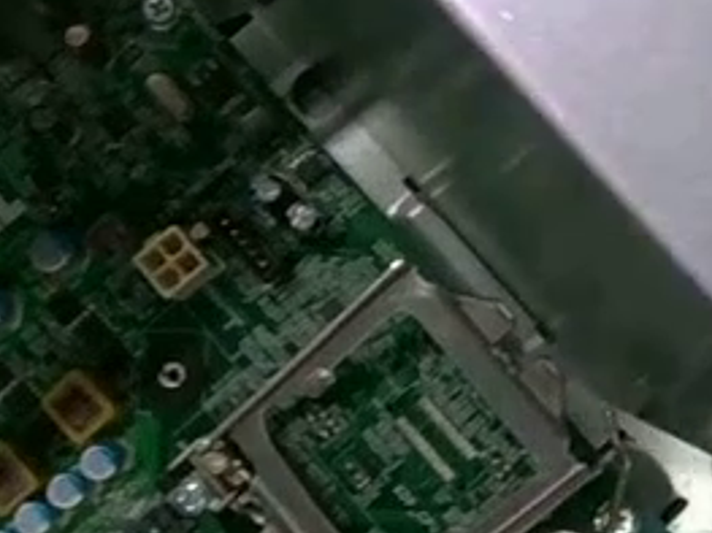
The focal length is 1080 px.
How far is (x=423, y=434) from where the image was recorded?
0.207m

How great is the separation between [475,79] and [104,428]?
0.147 meters

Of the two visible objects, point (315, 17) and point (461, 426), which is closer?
point (315, 17)

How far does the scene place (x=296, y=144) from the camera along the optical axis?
0.697ft

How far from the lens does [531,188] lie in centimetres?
9.3

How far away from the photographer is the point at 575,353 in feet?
0.631

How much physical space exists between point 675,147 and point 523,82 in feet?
0.035

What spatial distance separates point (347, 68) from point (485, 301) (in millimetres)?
60

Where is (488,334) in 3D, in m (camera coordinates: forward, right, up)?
(0.203, 0.025, -0.013)

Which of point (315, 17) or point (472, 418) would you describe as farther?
point (472, 418)

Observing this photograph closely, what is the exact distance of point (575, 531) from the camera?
204mm

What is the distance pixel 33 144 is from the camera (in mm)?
217

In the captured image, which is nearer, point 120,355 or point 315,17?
point 315,17

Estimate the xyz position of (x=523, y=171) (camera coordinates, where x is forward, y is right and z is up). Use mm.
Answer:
(91, 14, 8)

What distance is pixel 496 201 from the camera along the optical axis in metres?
0.129

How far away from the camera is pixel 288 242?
0.691 feet

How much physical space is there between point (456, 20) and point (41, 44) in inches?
6.50

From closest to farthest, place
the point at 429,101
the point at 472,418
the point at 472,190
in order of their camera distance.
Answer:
the point at 429,101 < the point at 472,190 < the point at 472,418

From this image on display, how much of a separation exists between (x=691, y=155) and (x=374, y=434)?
14.8 cm

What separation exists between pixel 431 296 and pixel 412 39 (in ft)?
0.393

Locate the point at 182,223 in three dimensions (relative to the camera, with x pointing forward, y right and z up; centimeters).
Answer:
(21.3, -3.2, 0.9)

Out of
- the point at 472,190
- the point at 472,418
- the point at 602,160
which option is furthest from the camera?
the point at 472,418

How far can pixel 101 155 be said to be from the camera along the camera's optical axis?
21.5cm
